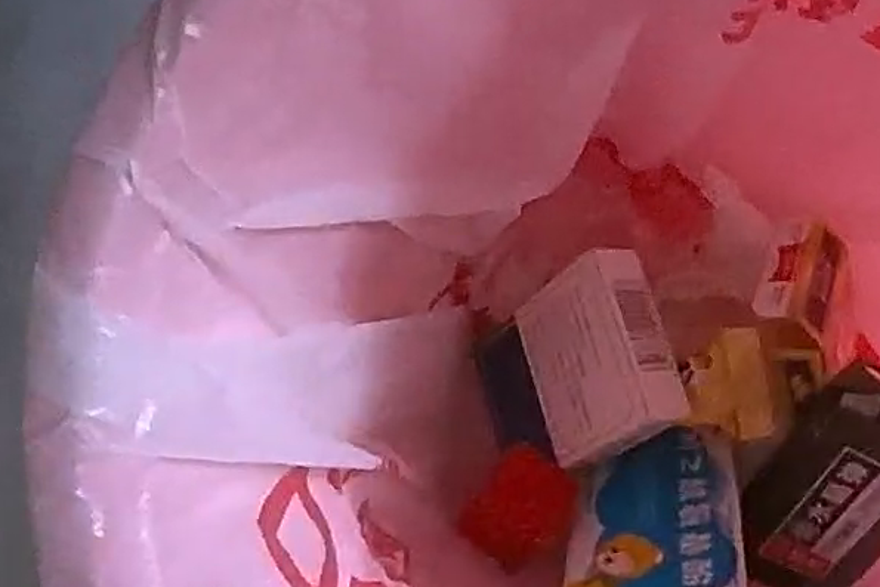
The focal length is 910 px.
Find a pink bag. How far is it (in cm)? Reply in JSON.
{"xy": [373, 142], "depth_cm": 19.2}
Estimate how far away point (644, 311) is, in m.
0.304
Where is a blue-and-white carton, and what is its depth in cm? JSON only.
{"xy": [657, 567], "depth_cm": 29.0}
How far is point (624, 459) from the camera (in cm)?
32.0
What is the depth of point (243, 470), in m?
0.180
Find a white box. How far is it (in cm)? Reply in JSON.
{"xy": [598, 357], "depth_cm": 30.9}
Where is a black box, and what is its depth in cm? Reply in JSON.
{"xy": [861, 497], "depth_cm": 28.7}
